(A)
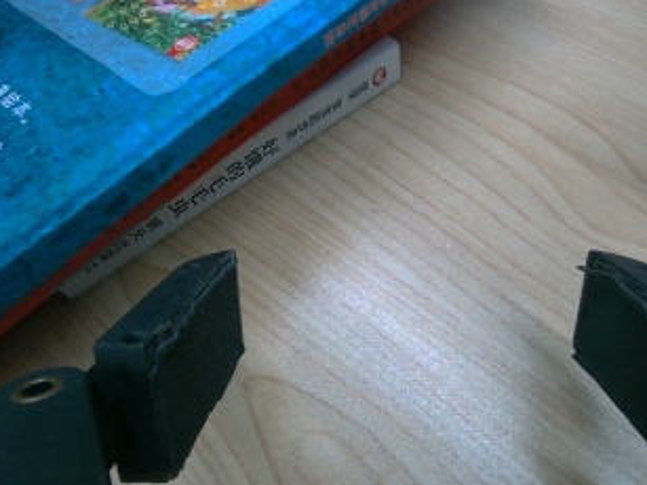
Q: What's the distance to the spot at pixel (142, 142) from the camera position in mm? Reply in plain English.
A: About 99 millimetres from the camera.
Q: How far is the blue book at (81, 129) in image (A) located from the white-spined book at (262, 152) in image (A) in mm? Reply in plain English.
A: Roughly 54 millimetres.
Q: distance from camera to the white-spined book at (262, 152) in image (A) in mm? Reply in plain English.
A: Close to 146 millimetres.
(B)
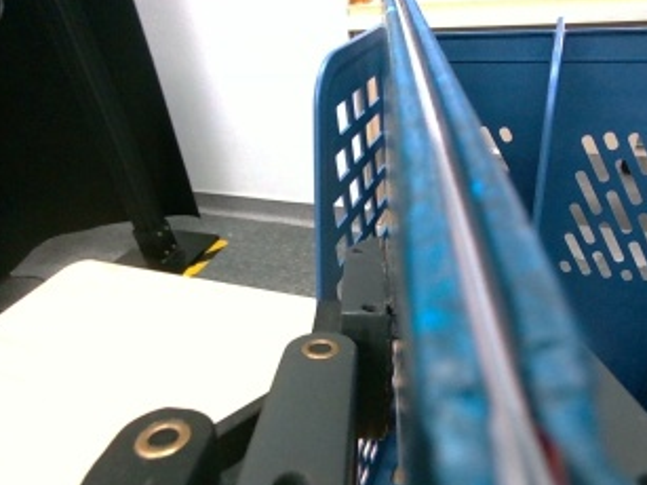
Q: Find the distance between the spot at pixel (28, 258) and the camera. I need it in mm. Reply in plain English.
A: 1774 millimetres or so.
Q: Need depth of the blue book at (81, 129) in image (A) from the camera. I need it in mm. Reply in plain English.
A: Depth: 103 millimetres.
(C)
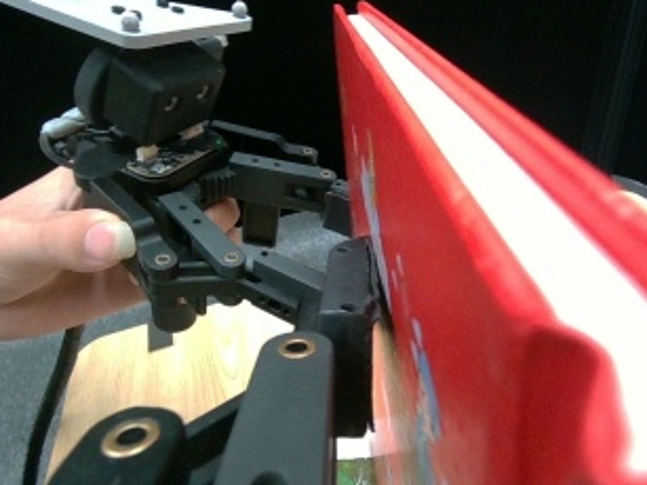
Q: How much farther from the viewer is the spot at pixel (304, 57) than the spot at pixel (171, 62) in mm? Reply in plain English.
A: Around 1066 millimetres deeper.
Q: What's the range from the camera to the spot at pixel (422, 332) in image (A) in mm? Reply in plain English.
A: 116 millimetres, roughly.
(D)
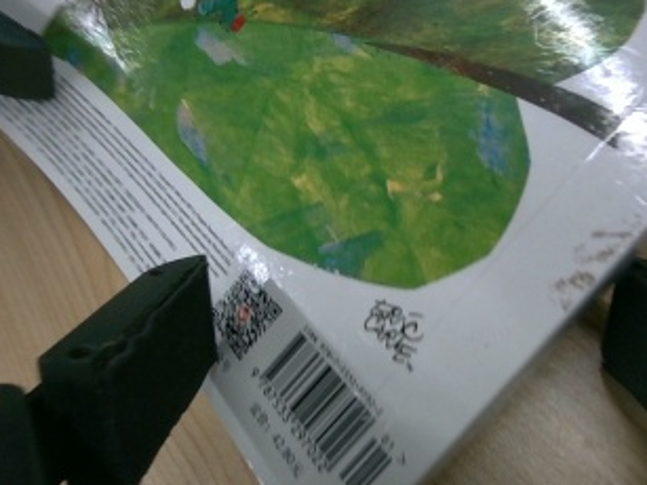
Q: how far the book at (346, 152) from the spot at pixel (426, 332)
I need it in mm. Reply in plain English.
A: Around 41 millimetres, point to point.
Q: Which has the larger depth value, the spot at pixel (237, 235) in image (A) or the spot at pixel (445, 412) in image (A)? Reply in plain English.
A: The spot at pixel (237, 235) in image (A), I'd say.
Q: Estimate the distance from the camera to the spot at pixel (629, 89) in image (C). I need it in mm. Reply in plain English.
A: The depth is 1258 millimetres.
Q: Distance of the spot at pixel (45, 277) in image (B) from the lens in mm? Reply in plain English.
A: Its depth is about 1737 millimetres.
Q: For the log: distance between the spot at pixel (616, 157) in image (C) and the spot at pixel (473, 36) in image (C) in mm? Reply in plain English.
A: It's about 597 millimetres.
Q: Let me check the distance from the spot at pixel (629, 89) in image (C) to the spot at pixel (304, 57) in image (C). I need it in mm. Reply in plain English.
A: Around 948 millimetres, point to point.
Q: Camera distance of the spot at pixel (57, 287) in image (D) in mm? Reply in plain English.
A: The spot at pixel (57, 287) in image (D) sits about 150 millimetres away.
